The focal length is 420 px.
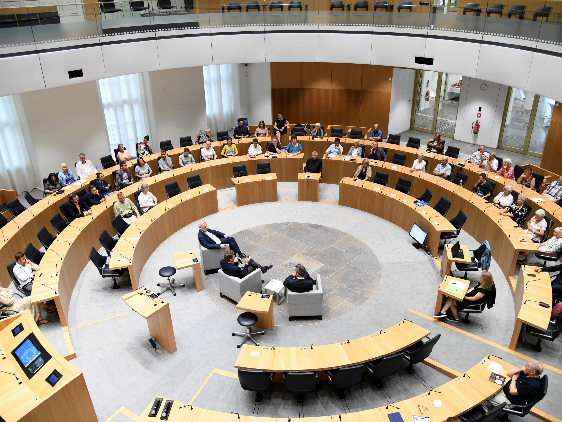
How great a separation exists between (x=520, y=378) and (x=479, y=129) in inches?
487

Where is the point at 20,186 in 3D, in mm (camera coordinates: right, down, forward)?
(-7738, -735, 12518)

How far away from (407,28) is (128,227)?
10.3 meters

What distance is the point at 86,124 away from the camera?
13.2 m

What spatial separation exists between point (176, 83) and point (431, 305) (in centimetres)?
1214

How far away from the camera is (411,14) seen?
13.0 m

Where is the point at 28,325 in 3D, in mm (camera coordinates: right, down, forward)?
(-3546, 1604, 5909)

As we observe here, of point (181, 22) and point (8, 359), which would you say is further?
point (181, 22)

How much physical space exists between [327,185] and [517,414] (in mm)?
8427

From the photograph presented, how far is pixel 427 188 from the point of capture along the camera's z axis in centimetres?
1100

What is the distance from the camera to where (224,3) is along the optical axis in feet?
46.5

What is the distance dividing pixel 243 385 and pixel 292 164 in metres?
8.00

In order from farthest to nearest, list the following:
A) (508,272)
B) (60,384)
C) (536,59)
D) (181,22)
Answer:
(181,22) > (536,59) > (508,272) > (60,384)

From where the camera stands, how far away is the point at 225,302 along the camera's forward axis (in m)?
7.90

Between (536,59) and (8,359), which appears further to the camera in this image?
(536,59)

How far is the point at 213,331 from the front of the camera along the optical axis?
7194 millimetres

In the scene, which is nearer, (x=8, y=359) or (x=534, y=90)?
(x=8, y=359)

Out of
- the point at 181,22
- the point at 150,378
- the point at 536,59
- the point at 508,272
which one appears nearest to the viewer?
the point at 150,378

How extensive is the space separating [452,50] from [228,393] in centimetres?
1125

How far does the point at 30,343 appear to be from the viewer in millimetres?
5559

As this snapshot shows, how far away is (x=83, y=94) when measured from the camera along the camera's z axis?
13.0 metres

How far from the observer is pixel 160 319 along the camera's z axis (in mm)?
6567

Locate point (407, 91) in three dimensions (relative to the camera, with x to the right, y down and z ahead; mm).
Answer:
(5108, -4823, 16895)
